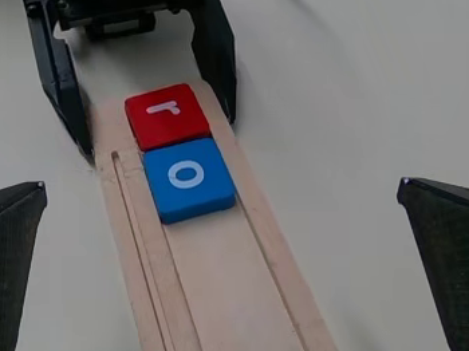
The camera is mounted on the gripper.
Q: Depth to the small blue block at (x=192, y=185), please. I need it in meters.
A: Depth: 0.210 meters.
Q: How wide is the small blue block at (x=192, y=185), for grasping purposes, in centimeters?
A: Roughly 3.2 centimeters.
